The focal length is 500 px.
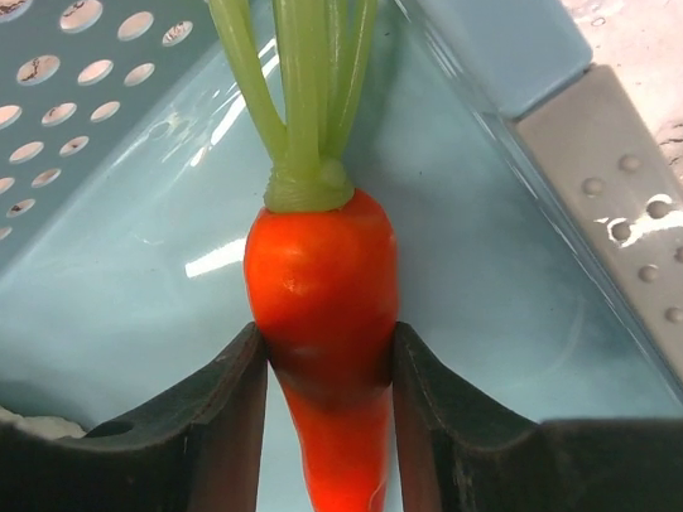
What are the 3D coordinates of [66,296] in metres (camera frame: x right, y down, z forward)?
(-0.101, 0.015, 0.183)

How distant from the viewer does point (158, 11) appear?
107 millimetres

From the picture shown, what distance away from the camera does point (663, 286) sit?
5.5 centimetres

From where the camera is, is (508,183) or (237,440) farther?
(508,183)

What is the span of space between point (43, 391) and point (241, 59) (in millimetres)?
171

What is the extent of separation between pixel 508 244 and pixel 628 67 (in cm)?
5.3

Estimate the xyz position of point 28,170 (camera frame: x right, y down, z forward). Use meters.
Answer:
(-0.081, -0.022, 0.130)

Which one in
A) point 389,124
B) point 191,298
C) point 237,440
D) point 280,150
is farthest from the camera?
point 191,298

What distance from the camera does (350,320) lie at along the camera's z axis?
0.123m

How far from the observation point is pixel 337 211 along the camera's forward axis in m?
0.118

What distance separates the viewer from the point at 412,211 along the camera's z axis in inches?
5.58

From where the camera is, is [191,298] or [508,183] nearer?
[508,183]

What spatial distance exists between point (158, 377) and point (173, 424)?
11.8 cm

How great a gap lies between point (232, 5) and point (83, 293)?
0.408ft

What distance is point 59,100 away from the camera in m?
0.112

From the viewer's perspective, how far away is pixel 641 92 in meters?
0.123

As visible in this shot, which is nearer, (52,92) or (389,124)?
(52,92)

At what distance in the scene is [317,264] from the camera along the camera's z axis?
0.380 ft

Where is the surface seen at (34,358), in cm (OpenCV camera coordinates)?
(-12.3, 4.1, 19.8)

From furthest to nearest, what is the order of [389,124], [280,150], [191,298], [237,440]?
1. [191,298]
2. [389,124]
3. [280,150]
4. [237,440]

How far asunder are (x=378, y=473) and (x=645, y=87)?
0.133 meters

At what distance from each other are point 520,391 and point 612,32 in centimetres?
10.4

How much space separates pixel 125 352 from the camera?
0.611 ft
